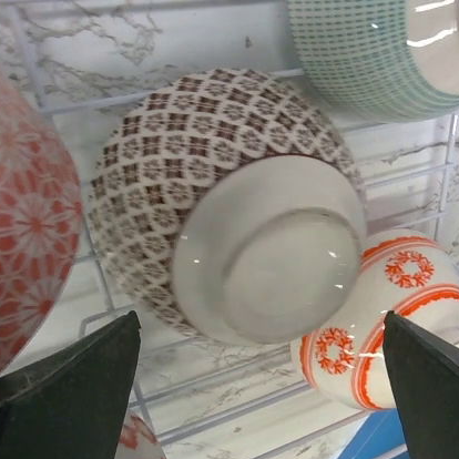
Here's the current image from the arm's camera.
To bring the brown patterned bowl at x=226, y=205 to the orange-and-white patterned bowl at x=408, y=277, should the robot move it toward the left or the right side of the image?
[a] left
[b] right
[b] right

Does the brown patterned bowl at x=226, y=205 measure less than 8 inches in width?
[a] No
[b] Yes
[b] Yes

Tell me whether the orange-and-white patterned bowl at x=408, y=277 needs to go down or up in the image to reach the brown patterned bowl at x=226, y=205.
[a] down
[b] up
[b] up

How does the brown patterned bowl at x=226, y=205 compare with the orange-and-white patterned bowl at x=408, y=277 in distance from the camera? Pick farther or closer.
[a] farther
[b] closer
[b] closer

